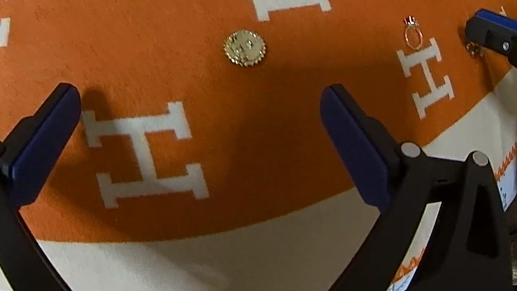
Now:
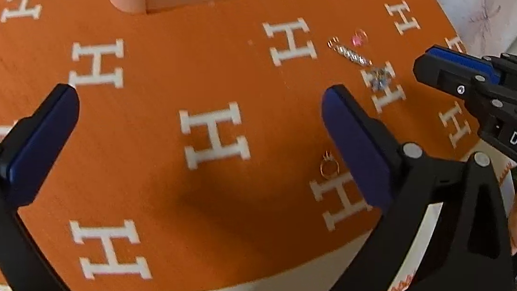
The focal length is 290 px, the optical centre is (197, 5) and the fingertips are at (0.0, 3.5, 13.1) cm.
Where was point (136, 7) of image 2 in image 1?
out of view
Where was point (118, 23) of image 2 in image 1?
out of view
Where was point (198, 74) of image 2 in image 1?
out of view
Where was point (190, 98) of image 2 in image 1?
out of view
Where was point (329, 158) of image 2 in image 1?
[412, 24]
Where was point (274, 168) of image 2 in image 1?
[358, 27]
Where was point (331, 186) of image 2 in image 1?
[416, 61]
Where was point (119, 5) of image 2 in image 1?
out of view
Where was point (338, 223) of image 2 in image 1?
[428, 109]
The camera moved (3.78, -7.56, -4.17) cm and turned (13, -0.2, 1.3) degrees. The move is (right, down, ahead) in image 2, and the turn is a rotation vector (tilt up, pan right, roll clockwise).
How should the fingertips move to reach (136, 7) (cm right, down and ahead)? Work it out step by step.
Same point in image 1: out of view, so can't triangulate
Depth by eye ≈ 26.1 cm
Right of the camera = (x - centre x) × depth / focal length = (136 - 197) × 26.1 / 290 = -5.5 cm
Down from the camera = (y - centre y) × depth / focal length = (7 - 5) × 26.1 / 290 = 0.2 cm
From the fingertips = (right, down, depth) - fingertips = (-5.5, 0.2, 26.1) - (0.0, 3.5, 13.1) = (-5.5, -3.3, 13.0) cm
Between the fingers? no
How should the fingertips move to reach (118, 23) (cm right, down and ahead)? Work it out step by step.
Same point in image 1: out of view, so can't triangulate
Depth by eye ≈ 25.8 cm
Right of the camera ≈ -7.2 cm
Down from the camera ≈ 1.7 cm
From the fingertips = (right, down, depth) - fingertips = (-7.2, 1.7, 25.8) - (0.0, 3.5, 13.1) = (-7.2, -1.8, 12.7) cm
Between the fingers? no
